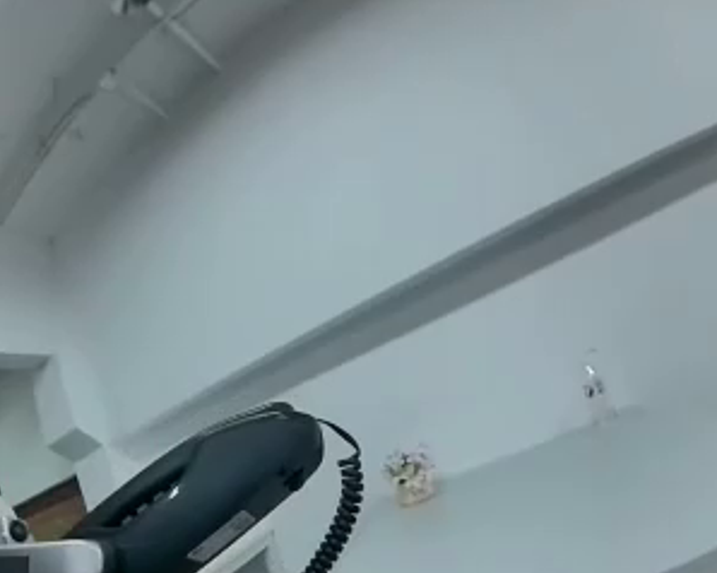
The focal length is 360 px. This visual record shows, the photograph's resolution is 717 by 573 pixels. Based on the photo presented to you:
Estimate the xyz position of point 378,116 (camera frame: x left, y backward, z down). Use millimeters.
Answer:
(-106, -1554, -687)

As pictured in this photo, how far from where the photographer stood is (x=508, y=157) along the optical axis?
1.385m

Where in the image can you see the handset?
(208, 475)

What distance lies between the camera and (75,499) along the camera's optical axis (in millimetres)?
1661

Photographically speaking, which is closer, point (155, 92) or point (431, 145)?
point (431, 145)

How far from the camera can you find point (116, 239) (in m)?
1.792

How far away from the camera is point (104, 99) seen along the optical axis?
1628 millimetres

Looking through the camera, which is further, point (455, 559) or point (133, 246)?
point (133, 246)

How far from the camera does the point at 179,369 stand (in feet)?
4.949

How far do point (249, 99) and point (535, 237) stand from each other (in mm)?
1384

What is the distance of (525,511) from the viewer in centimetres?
72.8

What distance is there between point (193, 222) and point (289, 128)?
61.5 cm

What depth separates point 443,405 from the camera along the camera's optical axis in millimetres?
1363

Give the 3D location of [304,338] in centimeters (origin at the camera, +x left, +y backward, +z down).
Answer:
(20.9, -145.4, 20.1)

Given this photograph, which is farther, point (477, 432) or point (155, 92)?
point (155, 92)

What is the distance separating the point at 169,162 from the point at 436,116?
1.295m

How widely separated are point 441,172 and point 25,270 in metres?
2.289

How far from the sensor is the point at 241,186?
1.636 meters
